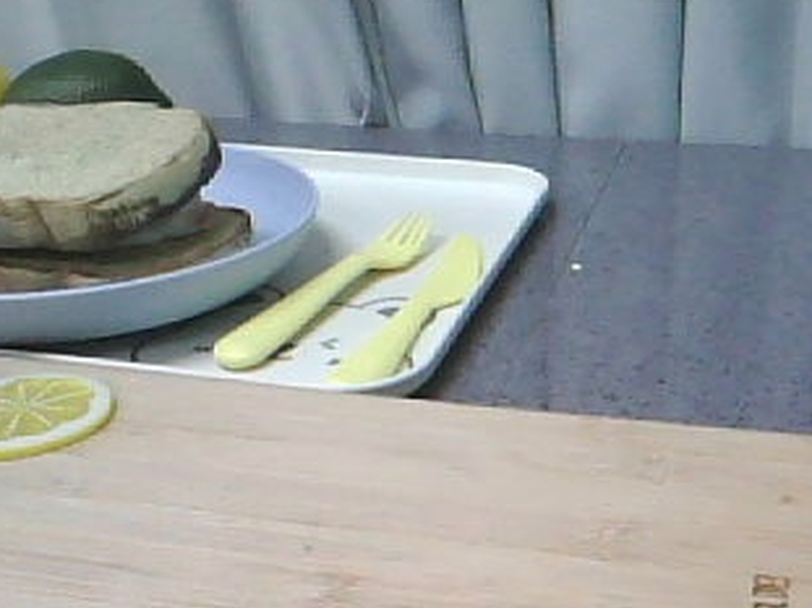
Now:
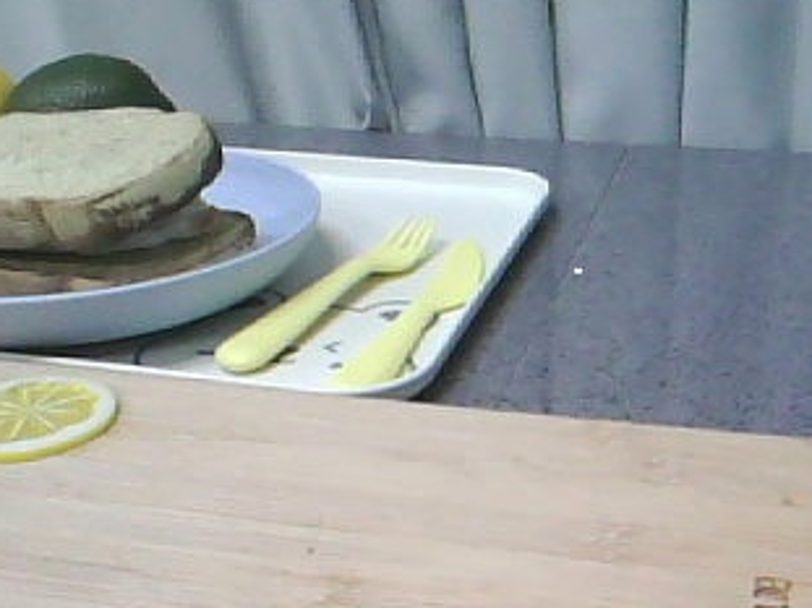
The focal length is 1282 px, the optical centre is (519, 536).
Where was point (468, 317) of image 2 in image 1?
[466, 313]
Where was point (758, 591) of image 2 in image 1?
[757, 588]
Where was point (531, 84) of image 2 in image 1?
[529, 80]
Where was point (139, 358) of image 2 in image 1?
[137, 355]
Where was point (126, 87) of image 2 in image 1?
[123, 82]
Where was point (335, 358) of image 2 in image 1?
[333, 355]
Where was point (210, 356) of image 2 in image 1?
[208, 352]
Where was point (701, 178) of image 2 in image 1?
[699, 175]
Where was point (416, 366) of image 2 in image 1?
[414, 363]
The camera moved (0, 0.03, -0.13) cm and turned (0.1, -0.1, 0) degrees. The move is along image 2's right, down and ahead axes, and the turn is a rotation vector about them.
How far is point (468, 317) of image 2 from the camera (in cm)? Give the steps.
Same point in image 1: (466, 313)
Lens distortion: small
Corrected for the turn = (466, 313) rotated by (-0.1, 0.1, 0) degrees = (468, 315)
Parallax in y = 315 − 317 = -2 px, too small to triangulate
Depth by eye ≈ 53.3 cm
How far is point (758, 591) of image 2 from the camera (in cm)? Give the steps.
Same point in image 1: (757, 588)
Lens distortion: small
Corrected for the turn = (757, 588) rotated by (-0.1, 0.1, 0) degrees = (759, 590)
Parallax in x = 759 − 758 = 1 px, too small to triangulate
Depth by eye ≈ 35.9 cm
